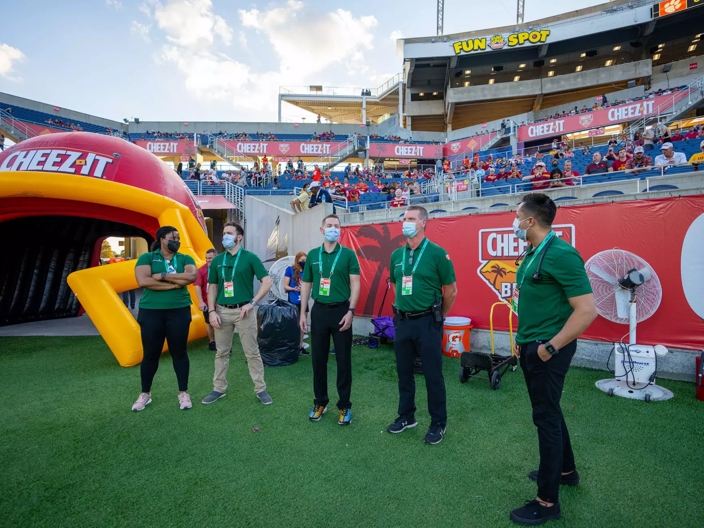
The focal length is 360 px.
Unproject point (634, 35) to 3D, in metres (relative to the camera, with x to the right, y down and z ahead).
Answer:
(22.54, -18.27, 29.18)

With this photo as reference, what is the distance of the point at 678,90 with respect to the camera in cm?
1987

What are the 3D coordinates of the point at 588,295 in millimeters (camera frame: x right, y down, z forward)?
(1313, 176, 2024)

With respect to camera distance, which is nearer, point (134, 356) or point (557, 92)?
point (134, 356)

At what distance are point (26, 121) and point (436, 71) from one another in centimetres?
3603

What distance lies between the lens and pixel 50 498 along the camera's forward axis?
7.91ft

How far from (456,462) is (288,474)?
51.4 inches

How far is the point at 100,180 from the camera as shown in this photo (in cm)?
611

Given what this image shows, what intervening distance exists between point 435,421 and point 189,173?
2557cm

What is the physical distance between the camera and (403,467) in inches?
109

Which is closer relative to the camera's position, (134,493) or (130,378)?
(134,493)

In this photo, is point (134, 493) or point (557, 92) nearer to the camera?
point (134, 493)

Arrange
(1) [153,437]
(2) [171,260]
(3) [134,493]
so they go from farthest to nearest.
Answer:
(2) [171,260], (1) [153,437], (3) [134,493]

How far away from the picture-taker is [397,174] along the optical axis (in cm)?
2641

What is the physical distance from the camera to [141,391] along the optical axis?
4299mm

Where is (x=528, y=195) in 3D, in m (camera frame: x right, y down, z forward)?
(1.13, -0.44, 2.33)

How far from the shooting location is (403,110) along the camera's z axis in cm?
3746

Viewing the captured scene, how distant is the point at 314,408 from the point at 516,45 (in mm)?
36646

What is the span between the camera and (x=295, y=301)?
6.66 meters

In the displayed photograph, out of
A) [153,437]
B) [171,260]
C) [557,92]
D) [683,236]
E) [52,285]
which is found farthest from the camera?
[557,92]

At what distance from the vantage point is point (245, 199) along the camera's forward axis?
1677cm

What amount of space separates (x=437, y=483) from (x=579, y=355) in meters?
3.60

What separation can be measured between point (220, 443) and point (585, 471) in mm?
2920
